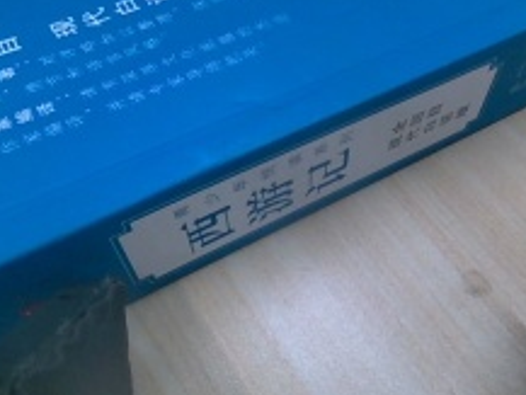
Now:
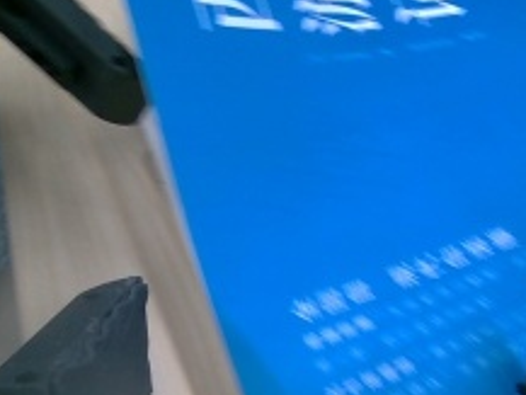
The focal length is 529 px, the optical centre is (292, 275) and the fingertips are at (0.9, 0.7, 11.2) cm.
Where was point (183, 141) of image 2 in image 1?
out of view
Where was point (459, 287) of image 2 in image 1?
[126, 32]
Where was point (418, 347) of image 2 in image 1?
[68, 91]
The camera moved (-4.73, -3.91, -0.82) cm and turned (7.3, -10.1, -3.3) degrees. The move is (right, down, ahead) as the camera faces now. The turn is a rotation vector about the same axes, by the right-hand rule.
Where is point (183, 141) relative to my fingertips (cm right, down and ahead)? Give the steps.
In image 1: out of view, so can't triangulate
Depth by eye ≈ 13.0 cm
Right of the camera = (x − centre x) × depth ÷ focal length = (183 − 292) × 13.0 ÷ 529 = -2.7 cm
Down from the camera = (y − centre y) × depth ÷ focal length = (141 − 275) × 13.0 ÷ 529 = -3.3 cm
Offset = (right, down, depth) − fingertips = (-2.7, -3.3, 13.0) − (0.9, 0.7, 11.2) = (-3.6, -4.0, 1.8) cm
Would closing now pinch that exact spot? no
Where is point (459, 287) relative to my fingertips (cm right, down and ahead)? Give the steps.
In image 1: (126, 32)
Lens distortion: small
Corrected for the turn = (126, 32) rotated by (-7.3, 10.1, 3.3) degrees = (241, 111)
Parallax in x = 241 − 459 = -218 px
Pixels from centre = 241 − 292 = -51 px
Depth = (focal length × move right − pixels from centre × move ahead) ÷ parallax = (529 × (-4.73) − (-51) × (-0.82)) ÷ (-218) = (-2502.17 − 41.82) ÷ (-218) = -2543.99 ÷ (-218) = 11.7 cm
Right of the camera = (x − centre x) × depth ÷ focal length = (459 − 292) × 11.7 ÷ 529 = 3.7 cm
Down from the camera = (y − centre y) × depth ÷ focal length = (287 − 275) × 11.7 ÷ 529 = 0.3 cm
Offset = (right, down, depth) − fingertips = (3.7, 0.3, 11.7) − (0.9, 0.7, 11.2) = (2.8, -0.4, 0.5) cm
Would closing now pinch that exact spot? maybe
